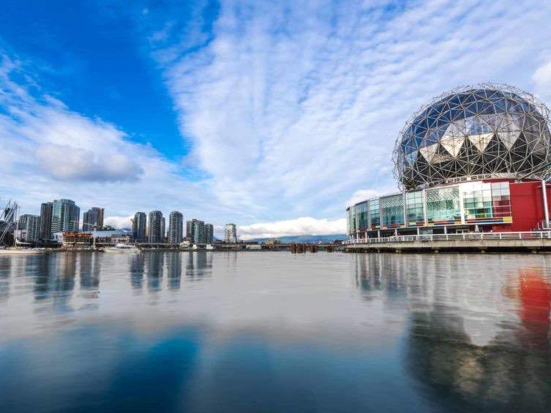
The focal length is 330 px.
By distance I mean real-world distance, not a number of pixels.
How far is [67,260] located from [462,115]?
79.5m

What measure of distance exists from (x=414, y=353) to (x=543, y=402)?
1905mm

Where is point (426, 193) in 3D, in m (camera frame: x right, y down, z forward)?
(30.78, -2.40, 70.94)

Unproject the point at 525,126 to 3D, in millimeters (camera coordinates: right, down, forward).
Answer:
(49475, -15472, 70415)

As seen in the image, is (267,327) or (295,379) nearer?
(295,379)

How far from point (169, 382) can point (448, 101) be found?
86.2m

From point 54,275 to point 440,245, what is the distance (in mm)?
49250

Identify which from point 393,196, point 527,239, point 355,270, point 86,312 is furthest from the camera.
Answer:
point 393,196

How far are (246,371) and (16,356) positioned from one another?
13.1 feet

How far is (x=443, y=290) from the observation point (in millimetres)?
13361

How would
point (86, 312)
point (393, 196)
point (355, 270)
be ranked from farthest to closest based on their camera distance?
point (393, 196), point (355, 270), point (86, 312)

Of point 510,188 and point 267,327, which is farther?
point 510,188

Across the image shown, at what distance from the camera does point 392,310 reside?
30.9 feet

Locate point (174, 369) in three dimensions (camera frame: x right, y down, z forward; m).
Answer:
(-1.55, 2.50, 4.87)

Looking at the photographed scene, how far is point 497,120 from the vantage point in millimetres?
70297

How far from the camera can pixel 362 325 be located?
24.9ft

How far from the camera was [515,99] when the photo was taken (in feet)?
241

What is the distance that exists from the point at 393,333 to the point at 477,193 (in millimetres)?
68007

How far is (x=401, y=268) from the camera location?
86.8ft

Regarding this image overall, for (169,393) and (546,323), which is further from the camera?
(546,323)

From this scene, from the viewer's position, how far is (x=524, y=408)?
12.3 feet

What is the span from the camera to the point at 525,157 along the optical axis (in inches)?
2751

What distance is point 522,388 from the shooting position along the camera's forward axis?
14.0 ft
